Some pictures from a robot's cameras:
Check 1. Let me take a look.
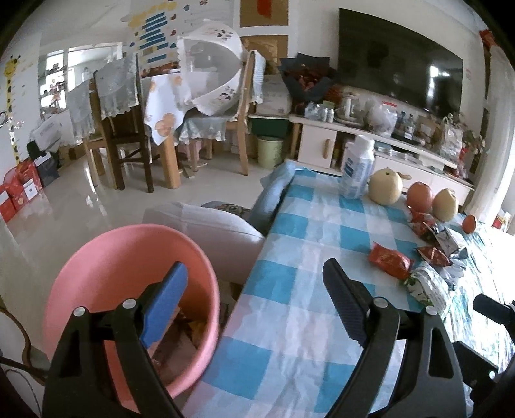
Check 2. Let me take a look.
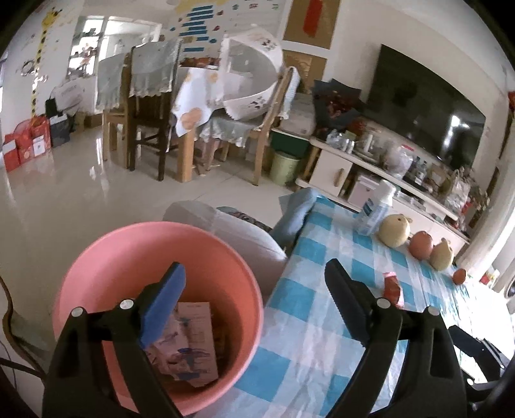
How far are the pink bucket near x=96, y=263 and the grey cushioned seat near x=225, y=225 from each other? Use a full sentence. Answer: As the crow flies, the pink bucket near x=96, y=263 to the grey cushioned seat near x=225, y=225 is 207 millimeters.
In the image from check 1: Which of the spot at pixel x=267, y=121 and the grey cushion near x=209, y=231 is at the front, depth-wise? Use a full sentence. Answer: Of the spot at pixel x=267, y=121 and the grey cushion near x=209, y=231, the lower depth value goes to the grey cushion near x=209, y=231.
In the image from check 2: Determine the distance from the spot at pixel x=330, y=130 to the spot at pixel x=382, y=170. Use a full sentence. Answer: Taking depth into account, the spot at pixel x=330, y=130 and the spot at pixel x=382, y=170 are 469 millimeters apart.
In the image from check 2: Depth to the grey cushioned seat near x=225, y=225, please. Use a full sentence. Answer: The depth of the grey cushioned seat near x=225, y=225 is 320 millimeters.
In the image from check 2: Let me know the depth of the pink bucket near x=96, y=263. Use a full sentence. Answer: The camera sees the pink bucket near x=96, y=263 at a depth of 170 millimeters.
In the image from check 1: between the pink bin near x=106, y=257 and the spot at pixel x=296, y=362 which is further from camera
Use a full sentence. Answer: Comparing the spot at pixel x=296, y=362 and the pink bin near x=106, y=257, the more distant object is the pink bin near x=106, y=257.
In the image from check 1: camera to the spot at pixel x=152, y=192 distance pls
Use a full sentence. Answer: Relative to the camera, the spot at pixel x=152, y=192 sits at a depth of 1253 millimeters.
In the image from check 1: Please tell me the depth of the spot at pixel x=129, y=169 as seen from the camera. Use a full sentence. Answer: Relative to the camera, the spot at pixel x=129, y=169 sits at a depth of 1571 millimeters.
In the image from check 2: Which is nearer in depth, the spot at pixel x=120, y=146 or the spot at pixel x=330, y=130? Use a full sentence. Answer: In the comparison between the spot at pixel x=120, y=146 and the spot at pixel x=330, y=130, the closer to the camera is the spot at pixel x=330, y=130.
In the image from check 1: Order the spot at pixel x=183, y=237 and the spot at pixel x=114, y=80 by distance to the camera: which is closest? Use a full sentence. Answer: For the spot at pixel x=183, y=237 versus the spot at pixel x=114, y=80, closer to the camera is the spot at pixel x=183, y=237.
